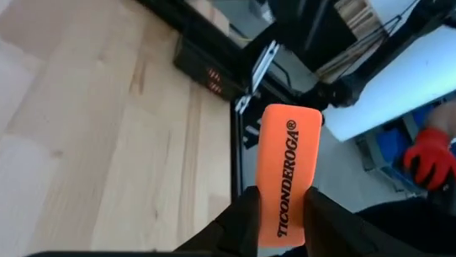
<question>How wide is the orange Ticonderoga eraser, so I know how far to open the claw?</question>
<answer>2.1cm</answer>
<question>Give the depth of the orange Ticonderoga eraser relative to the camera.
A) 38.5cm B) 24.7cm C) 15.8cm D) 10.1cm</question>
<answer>D)</answer>
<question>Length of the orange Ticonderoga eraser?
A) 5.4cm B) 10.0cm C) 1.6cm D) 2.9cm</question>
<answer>A)</answer>
